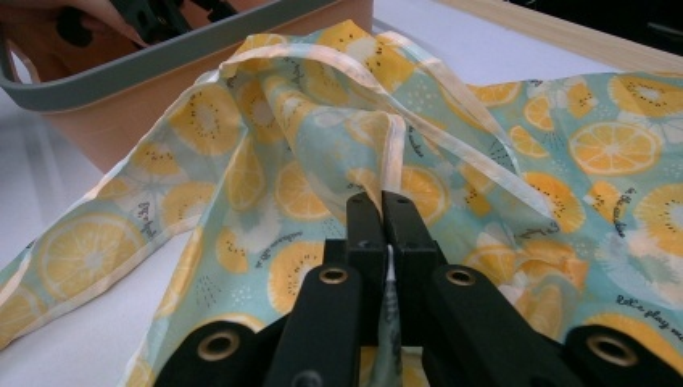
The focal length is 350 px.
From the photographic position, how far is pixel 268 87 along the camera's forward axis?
16.5cm

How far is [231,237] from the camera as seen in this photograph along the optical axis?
0.658ft

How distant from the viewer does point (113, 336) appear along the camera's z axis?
189mm

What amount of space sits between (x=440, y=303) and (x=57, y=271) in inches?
8.75

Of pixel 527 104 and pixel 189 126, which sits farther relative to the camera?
pixel 527 104

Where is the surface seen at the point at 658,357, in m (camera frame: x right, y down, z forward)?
(0.049, 0.025, 0.054)

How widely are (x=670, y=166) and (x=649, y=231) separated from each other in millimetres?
54

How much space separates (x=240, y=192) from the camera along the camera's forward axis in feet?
0.653

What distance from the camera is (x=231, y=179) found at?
19.4 cm

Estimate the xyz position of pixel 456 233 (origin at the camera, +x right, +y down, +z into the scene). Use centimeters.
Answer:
(5.8, 2.0, 17.6)

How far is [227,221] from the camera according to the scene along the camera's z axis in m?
0.198

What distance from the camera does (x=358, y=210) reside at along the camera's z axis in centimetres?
9.5

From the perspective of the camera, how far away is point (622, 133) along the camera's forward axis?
23.7 cm

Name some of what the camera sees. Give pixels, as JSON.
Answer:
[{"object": "fruit-print fabric bag", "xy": [500, 162]}]

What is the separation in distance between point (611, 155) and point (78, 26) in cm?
43.4

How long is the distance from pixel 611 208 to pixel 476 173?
106mm

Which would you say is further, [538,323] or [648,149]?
[648,149]

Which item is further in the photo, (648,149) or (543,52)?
(543,52)
